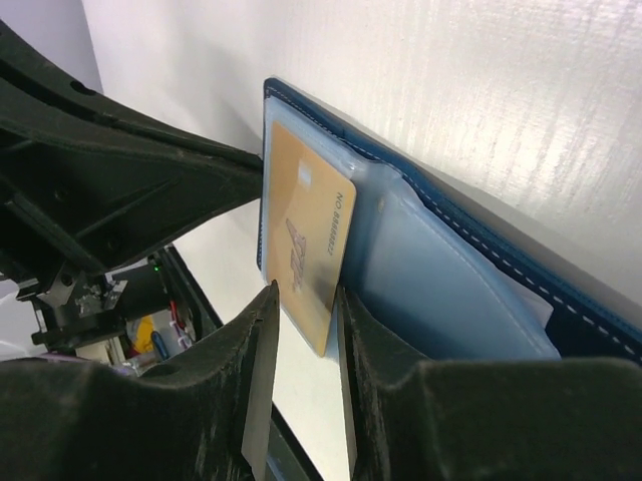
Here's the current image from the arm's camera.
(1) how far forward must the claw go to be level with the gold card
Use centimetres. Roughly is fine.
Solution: 2
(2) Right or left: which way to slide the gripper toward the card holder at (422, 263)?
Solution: right
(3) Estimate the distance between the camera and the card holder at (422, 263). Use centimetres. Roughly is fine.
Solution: 11
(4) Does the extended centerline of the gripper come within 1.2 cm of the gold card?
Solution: no
